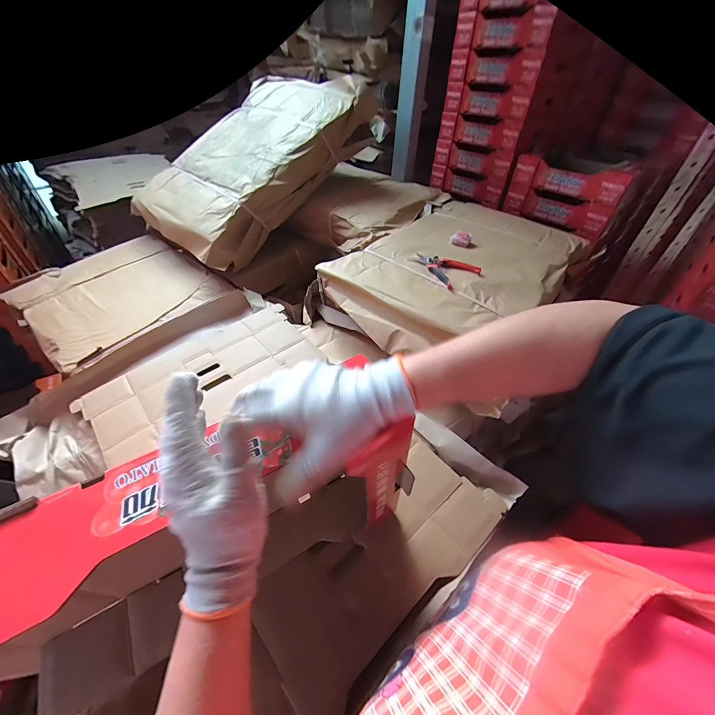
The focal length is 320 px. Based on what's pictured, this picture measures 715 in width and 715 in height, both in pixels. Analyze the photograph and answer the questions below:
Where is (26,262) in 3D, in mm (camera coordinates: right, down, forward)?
(-1436, -412, 1382)

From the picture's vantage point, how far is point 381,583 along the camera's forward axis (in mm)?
471

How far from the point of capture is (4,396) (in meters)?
1.22

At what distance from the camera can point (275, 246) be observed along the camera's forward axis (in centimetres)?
112.9

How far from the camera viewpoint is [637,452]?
197mm

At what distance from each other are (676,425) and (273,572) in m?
0.49

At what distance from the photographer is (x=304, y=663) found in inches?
16.20

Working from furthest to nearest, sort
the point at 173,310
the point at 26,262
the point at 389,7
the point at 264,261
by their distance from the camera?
1. the point at 26,262
2. the point at 389,7
3. the point at 264,261
4. the point at 173,310

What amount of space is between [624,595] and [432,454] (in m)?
0.48

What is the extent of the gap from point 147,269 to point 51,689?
39.66 inches

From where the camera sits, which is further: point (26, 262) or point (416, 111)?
point (26, 262)

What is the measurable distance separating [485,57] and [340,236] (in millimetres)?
802

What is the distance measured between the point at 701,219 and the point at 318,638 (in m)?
2.43

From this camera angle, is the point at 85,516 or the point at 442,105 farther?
the point at 442,105

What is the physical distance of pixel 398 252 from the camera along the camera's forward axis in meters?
0.88

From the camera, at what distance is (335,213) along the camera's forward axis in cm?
110.1

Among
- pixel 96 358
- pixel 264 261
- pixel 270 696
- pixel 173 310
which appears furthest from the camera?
pixel 264 261

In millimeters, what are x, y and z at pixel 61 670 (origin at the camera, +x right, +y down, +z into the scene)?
(-376, 397, 404)

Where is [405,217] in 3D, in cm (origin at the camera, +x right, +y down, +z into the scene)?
(16.5, -48.5, 110.0)

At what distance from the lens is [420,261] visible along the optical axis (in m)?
0.84

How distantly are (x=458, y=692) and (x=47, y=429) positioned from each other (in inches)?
33.97

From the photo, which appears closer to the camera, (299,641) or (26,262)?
(299,641)

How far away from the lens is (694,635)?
0.426 ft
